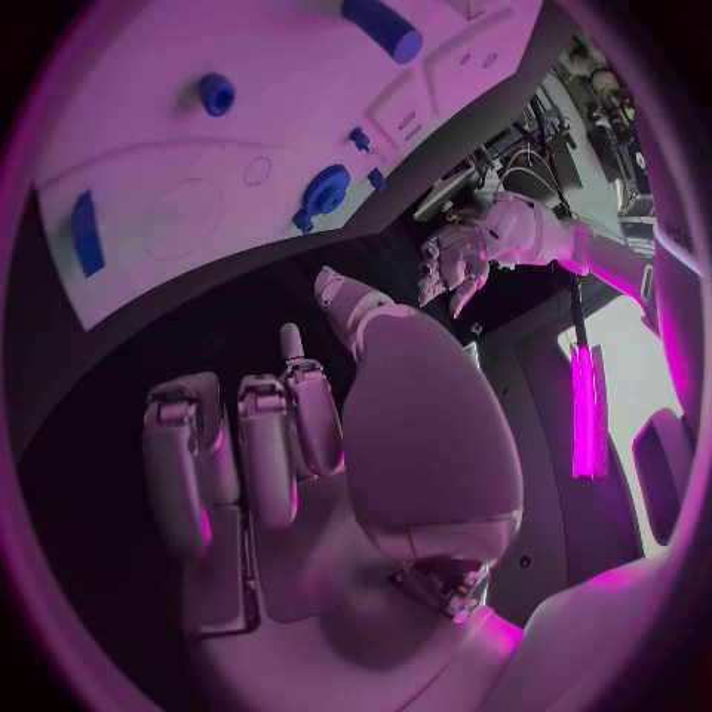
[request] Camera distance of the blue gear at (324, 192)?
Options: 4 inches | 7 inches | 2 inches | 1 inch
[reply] 7 inches
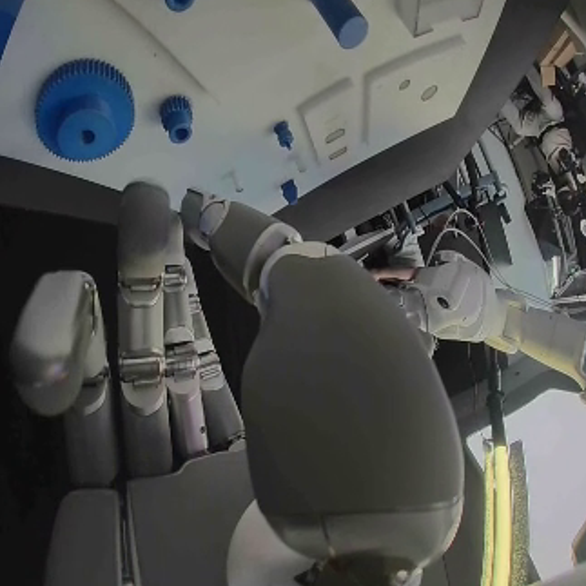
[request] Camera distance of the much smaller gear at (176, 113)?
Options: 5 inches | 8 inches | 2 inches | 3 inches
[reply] 5 inches
